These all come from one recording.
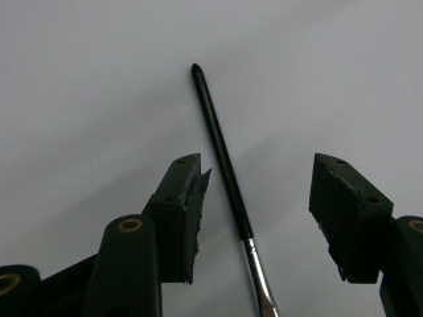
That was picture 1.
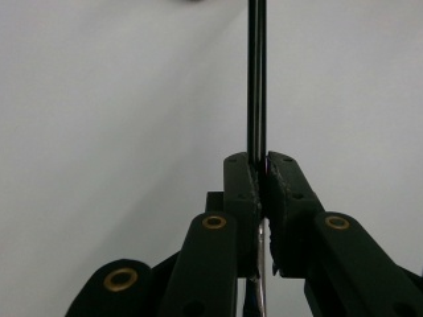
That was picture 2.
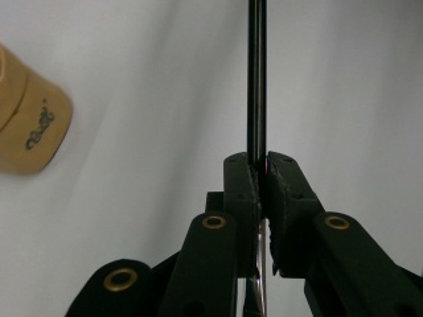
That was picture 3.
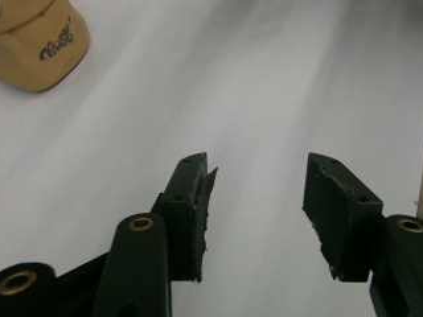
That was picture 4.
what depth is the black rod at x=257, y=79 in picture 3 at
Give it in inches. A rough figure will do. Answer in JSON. {"estimate_in": 4}
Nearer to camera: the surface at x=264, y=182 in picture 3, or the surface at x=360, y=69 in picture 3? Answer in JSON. {"estimate": "surface at x=264, y=182 in picture 3"}
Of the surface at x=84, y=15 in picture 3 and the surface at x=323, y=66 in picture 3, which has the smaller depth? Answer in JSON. {"estimate": "surface at x=323, y=66 in picture 3"}
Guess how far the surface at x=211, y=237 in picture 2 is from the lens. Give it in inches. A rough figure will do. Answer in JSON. {"estimate_in": 3}
